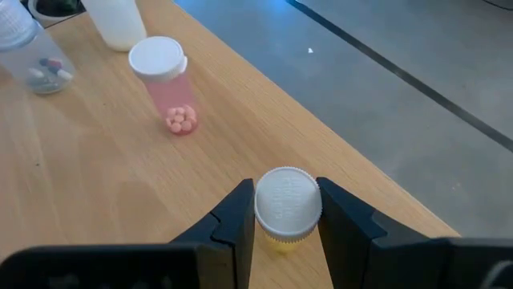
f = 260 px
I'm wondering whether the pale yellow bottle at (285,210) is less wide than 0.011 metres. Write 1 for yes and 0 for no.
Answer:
0
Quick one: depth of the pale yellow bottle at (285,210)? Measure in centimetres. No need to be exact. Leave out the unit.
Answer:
9
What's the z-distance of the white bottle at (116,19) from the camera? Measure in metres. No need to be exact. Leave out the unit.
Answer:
0.19
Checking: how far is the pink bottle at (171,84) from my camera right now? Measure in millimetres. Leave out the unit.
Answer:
132
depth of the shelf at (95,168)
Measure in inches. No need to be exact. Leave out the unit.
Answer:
7
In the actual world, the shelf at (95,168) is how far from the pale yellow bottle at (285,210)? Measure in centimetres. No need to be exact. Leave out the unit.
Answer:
14
